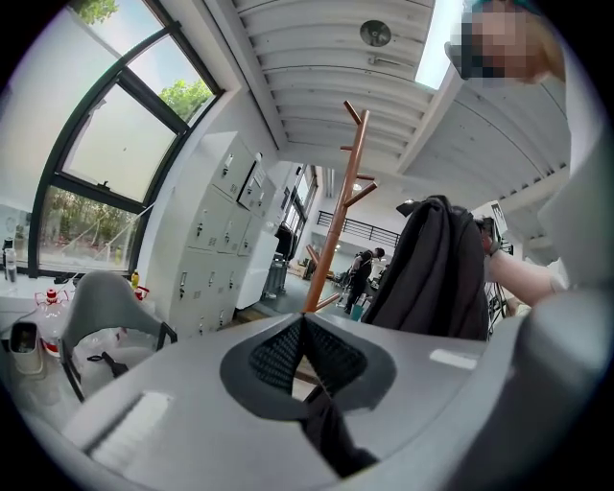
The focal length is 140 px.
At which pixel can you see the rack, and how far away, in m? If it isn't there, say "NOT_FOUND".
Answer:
column 342, row 210, 0.4 meters
